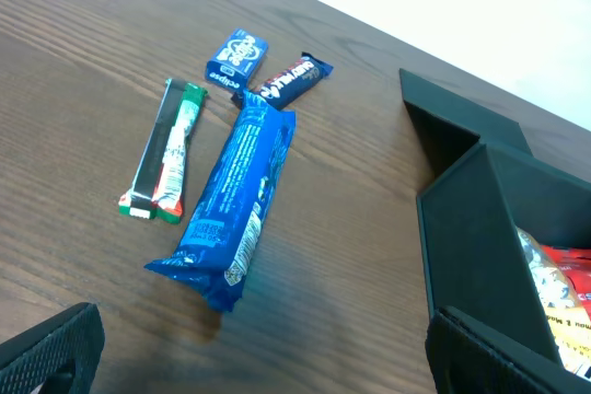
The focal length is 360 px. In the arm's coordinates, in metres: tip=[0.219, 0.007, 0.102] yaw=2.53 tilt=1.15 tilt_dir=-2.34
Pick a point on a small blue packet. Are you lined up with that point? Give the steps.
Small blue packet: pixel (207, 264)
Spot straight below the gripper: below the picture
Offset right in the picture ≈ -0.002 m
Offset up in the picture ≈ 0.055 m
Picture right, in the arm's axes = (cos(yaw), sin(yaw)) = (cos(2.53), sin(2.53)) = (-0.819, 0.574)
Picture up, in the arm's axes = (-sin(yaw), cos(yaw)) = (-0.574, -0.819)
Move = offset right × picture right + offset up × picture up = -0.002 × (-0.819, 0.574) + 0.055 × (-0.574, -0.819) = (-0.030, -0.046) m
Target = tip + move = (0.219, 0.007) + (-0.030, -0.046) = (0.189, -0.039) m
Distance to move = √((-0.030)² + (-0.046)²) = 0.055 m
Lined up (within 0.02 m)? 0.055 ≥ 0.02, so no
